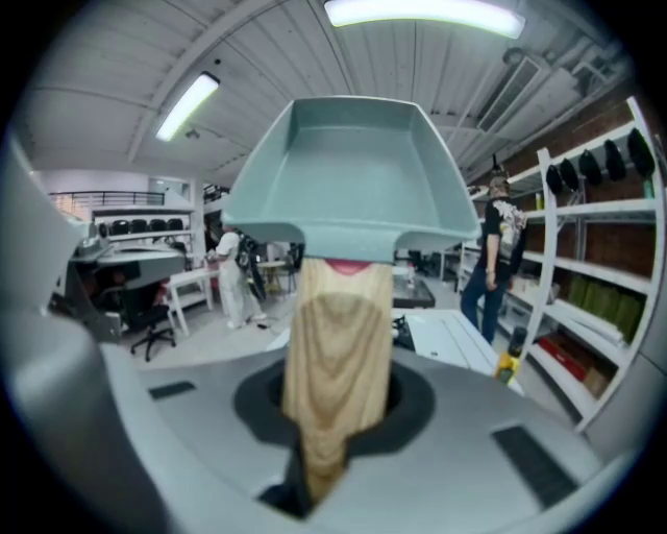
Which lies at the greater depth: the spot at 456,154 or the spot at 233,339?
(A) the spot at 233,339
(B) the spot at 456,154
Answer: B
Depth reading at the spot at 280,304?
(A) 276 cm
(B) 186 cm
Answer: A
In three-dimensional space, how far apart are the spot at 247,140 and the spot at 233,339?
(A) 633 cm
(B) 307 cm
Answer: B
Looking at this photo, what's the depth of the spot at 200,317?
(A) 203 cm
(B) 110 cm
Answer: A
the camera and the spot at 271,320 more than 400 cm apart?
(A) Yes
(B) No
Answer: B
